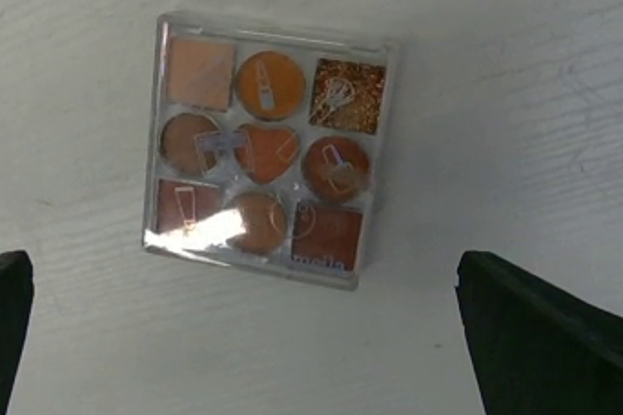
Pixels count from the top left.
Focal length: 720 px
Work out how far the square palette at (266,111) is from the camera's viewpoint.
197 mm
Determine whether the square palette at (266,111) is narrower than 38 mm. Reply YES or NO.
NO
